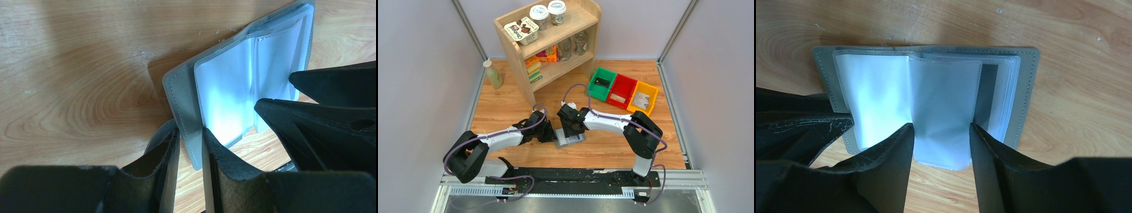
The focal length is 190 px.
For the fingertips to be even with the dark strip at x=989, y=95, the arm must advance 1.0 cm.
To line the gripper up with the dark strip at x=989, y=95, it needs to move 4.0 cm right.
